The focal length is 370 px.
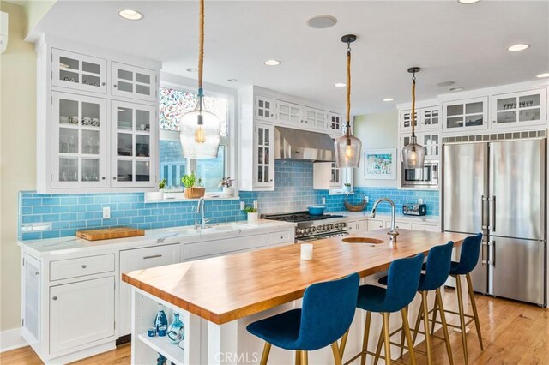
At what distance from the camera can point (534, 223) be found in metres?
4.31

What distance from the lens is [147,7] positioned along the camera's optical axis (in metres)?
2.51

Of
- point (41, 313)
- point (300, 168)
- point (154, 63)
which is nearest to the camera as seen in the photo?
point (41, 313)

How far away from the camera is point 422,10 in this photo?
2535mm

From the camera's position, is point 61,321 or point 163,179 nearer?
point 61,321

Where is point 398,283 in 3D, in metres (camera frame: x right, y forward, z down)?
(0.73, 2.18, 0.59)

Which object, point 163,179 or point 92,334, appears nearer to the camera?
point 92,334

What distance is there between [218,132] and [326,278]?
101 cm

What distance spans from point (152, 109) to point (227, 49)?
992mm

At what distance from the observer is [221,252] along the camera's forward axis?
383 cm

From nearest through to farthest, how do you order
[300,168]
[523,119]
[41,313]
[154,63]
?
[41,313], [154,63], [523,119], [300,168]

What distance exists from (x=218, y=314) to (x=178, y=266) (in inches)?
34.6

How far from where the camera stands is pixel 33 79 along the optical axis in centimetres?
328

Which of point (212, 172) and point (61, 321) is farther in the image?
point (212, 172)

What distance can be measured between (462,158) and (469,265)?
85.9 inches

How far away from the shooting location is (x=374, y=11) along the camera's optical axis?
100 inches

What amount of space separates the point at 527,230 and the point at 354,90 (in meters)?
2.66

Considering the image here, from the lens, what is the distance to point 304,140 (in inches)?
207

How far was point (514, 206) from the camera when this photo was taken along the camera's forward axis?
4.43 metres

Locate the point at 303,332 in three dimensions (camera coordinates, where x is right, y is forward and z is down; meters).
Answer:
(0.13, 1.63, 0.67)

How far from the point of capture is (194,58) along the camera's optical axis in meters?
3.59

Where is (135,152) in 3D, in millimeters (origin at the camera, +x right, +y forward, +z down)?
(-1342, 3582, -295)

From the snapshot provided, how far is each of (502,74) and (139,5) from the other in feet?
12.4
